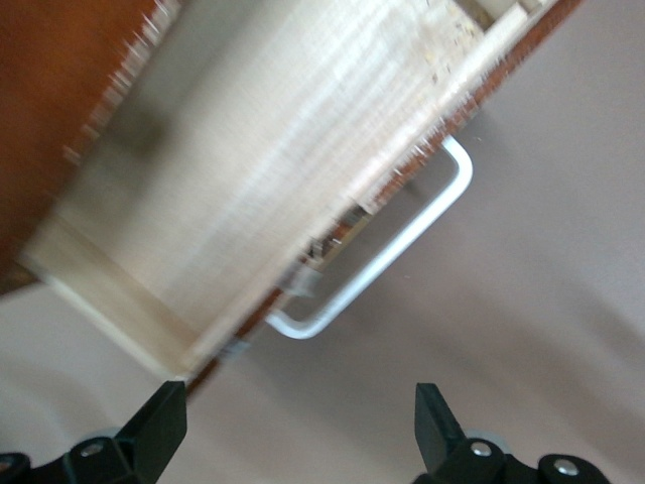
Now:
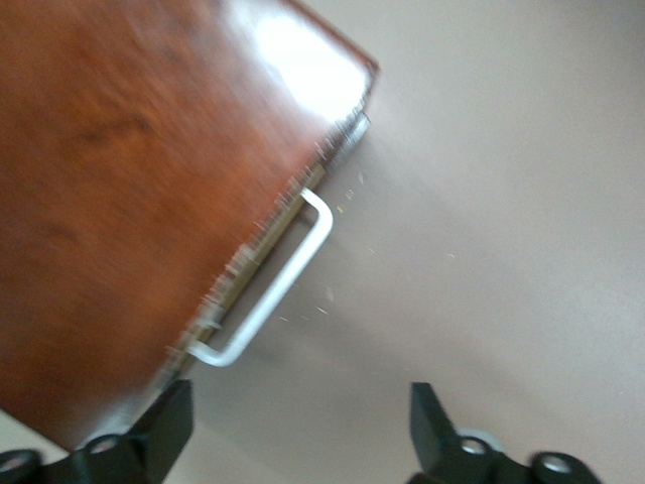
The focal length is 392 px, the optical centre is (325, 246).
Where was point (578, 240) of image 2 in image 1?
out of view
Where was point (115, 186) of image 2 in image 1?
out of view
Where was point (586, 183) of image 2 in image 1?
out of view
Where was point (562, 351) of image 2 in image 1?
[604, 274]
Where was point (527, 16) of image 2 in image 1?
out of view
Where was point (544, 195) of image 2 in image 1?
[614, 65]
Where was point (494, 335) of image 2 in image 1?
[520, 246]
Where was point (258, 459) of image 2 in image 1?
[231, 363]
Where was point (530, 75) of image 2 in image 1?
out of view
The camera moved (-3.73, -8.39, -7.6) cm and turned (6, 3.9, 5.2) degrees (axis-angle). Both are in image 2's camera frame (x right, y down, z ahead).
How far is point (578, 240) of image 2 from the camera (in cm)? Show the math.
Match in image 1: out of view, so can't triangulate
Estimated depth ≈ 45.3 cm
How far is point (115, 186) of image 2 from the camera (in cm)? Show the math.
Match in image 1: out of view, so can't triangulate
Estimated depth ≈ 25.1 cm
